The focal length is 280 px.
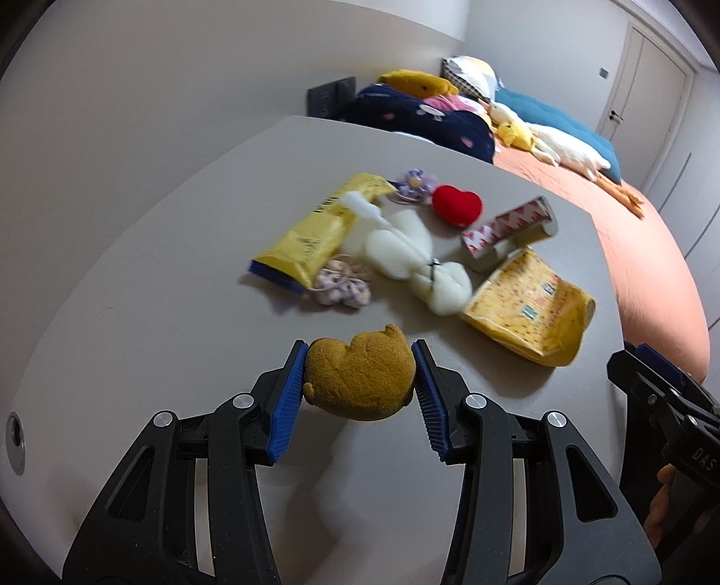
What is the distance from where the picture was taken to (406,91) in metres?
0.556

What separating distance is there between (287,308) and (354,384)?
3.76 inches

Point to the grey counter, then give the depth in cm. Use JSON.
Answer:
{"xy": [135, 270], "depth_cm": 18.4}

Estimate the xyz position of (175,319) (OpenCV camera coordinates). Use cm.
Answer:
(-13.0, 2.3, 16.2)

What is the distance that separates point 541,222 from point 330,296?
0.162 m

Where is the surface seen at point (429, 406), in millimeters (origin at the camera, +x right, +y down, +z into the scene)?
(23, 40, 86)

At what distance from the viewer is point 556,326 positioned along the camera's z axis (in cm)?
14.0

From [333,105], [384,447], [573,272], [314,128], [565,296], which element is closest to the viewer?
[384,447]

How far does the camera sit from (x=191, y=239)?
20.8cm

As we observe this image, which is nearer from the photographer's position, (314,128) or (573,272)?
(573,272)

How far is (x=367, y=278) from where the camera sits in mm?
186

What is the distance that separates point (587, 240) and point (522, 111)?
1.587 meters

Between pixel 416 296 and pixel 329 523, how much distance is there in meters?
0.151

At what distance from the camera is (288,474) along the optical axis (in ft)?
0.379

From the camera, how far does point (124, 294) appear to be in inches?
6.62

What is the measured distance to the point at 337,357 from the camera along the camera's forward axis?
101 mm

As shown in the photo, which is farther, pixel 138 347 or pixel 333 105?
pixel 333 105

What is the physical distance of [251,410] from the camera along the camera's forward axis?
0.071 m
